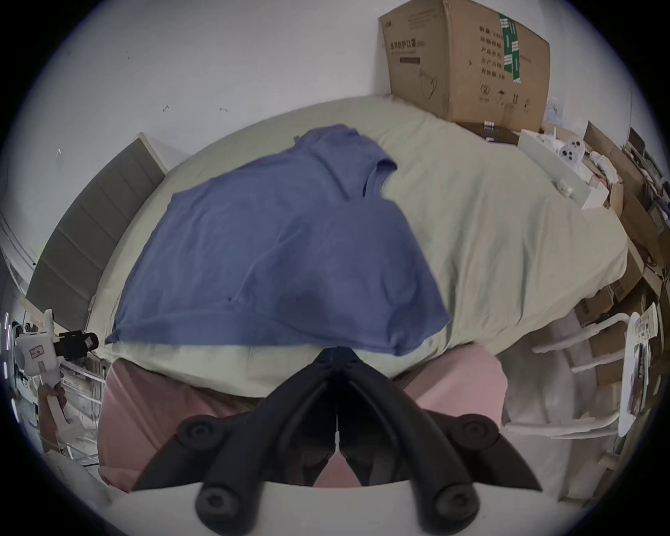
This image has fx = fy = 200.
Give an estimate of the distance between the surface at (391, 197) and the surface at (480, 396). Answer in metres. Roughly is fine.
0.28m.
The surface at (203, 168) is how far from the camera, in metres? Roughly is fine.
0.59m.
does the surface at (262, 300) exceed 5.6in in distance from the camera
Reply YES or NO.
YES.
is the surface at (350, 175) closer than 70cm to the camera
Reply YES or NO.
YES.
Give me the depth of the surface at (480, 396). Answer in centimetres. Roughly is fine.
13cm.
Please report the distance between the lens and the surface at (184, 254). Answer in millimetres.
310mm.
